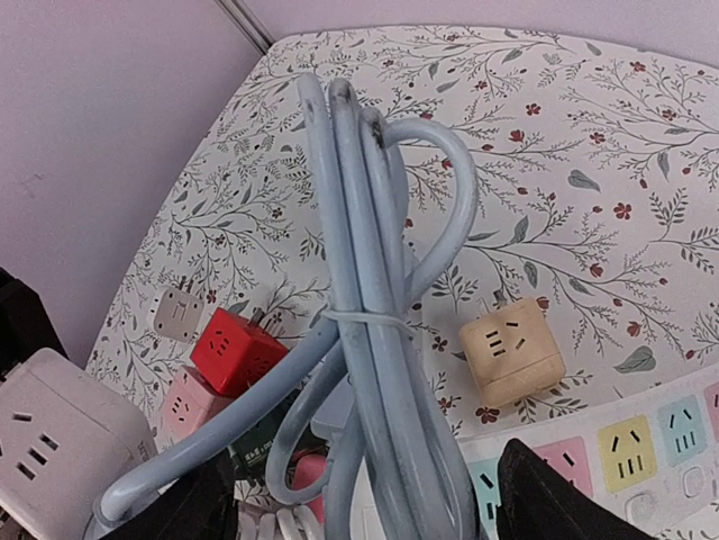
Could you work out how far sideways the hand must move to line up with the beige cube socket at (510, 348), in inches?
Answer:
3.6 in right
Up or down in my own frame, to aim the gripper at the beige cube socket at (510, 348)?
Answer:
down
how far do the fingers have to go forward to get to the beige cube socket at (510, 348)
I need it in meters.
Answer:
0.118 m
